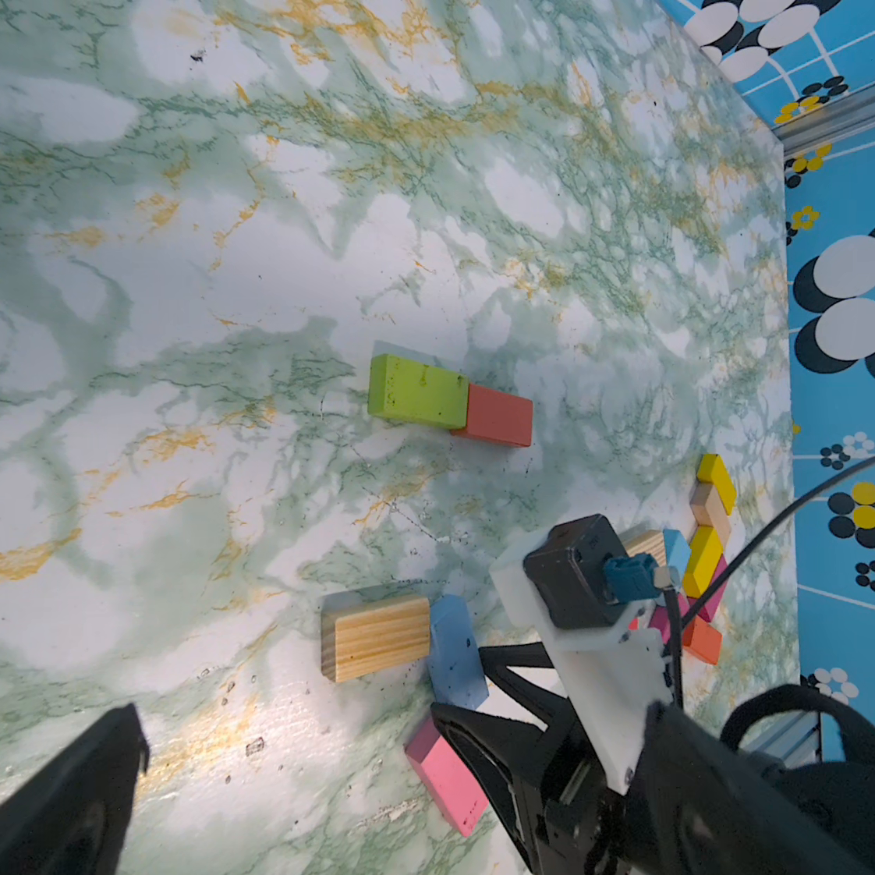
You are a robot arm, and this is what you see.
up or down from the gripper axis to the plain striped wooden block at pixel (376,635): down
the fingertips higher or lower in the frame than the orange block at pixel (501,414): lower
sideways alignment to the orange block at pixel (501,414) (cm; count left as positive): -7.4
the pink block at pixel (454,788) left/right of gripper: right
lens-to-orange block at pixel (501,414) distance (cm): 32.6
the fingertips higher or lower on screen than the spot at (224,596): lower
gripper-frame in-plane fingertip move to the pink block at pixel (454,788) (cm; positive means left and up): -4.1, -20.7
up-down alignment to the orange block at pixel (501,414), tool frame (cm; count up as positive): -4.6
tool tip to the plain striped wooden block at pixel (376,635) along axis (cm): 13.3
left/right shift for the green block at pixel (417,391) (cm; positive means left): -2.0
